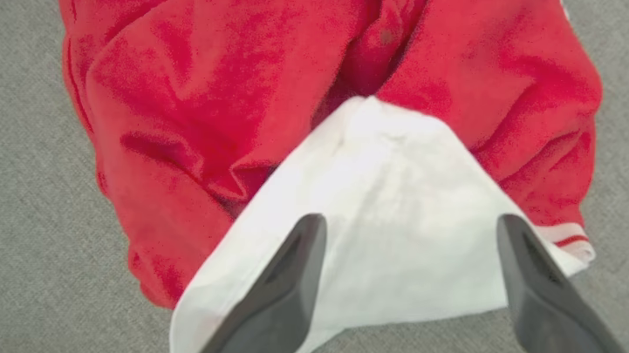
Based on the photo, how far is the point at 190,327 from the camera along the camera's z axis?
13.7 cm

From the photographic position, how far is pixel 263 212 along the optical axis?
0.131 metres

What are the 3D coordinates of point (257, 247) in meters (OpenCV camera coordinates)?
(-0.016, 0.021, 0.131)

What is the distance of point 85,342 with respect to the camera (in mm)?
193

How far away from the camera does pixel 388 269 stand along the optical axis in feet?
0.423

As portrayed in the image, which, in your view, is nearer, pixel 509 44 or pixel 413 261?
pixel 413 261

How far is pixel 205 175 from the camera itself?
15.4 centimetres

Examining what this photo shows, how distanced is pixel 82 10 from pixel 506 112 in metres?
0.175

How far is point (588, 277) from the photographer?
16.8 centimetres

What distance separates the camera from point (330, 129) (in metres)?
0.133

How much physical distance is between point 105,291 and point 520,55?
0.190m

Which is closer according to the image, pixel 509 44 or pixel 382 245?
pixel 382 245

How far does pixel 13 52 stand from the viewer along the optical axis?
0.683 ft

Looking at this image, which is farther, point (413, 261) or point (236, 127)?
point (236, 127)

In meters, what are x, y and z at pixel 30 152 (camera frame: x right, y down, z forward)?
(-0.117, -0.009, 0.203)

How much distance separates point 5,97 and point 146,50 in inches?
3.42

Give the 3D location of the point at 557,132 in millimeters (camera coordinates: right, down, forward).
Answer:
(92, -18, 149)

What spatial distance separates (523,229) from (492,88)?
71mm

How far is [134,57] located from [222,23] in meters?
0.037

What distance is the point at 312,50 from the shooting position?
13.6 cm

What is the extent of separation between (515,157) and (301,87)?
0.265 feet
